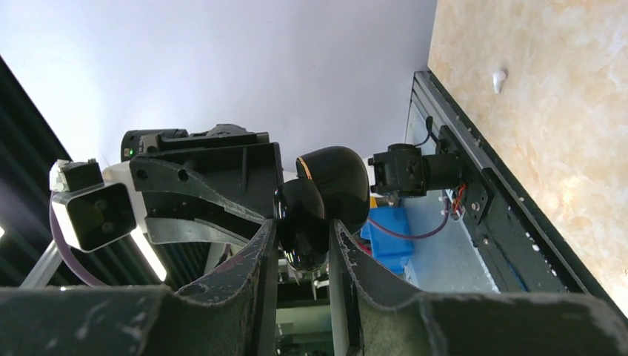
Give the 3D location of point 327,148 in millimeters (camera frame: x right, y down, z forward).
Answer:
(6, -15, 152)

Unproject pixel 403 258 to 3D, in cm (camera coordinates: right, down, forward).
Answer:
(24.9, 21.8, 89.5)

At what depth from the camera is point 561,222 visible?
0.335 metres

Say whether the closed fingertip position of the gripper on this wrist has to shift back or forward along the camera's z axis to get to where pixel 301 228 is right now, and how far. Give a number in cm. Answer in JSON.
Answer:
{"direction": "back", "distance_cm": 2.2}

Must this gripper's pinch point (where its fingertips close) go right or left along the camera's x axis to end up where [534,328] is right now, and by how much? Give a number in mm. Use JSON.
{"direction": "right", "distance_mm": 26}

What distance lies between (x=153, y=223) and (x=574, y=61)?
0.396m

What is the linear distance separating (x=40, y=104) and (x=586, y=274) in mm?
1082

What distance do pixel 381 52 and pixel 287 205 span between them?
0.686 meters

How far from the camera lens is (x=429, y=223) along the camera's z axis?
0.732 metres

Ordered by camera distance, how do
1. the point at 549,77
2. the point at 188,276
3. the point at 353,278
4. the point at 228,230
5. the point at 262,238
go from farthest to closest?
the point at 188,276, the point at 549,77, the point at 228,230, the point at 262,238, the point at 353,278

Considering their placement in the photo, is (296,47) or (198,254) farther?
(198,254)

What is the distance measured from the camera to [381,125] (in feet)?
2.807

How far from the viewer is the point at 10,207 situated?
1.901 metres

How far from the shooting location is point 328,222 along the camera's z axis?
0.135 metres

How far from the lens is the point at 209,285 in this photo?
7.3 centimetres

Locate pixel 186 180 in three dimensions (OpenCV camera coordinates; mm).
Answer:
(-81, 0, 203)

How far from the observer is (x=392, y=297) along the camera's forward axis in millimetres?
67

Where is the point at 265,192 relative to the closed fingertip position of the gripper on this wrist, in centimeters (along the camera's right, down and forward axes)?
(-2.5, -1.3, 3.9)

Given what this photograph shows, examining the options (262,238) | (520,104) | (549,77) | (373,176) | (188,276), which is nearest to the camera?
(262,238)

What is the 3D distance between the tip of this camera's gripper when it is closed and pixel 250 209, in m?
0.037

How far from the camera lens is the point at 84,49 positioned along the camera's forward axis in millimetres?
693

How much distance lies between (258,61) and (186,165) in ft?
1.904

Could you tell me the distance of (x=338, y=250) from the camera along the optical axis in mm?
103

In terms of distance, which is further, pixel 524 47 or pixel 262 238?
pixel 524 47

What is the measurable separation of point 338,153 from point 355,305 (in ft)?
0.300

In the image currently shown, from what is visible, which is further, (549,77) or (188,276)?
(188,276)

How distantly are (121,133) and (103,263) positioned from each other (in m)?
2.371
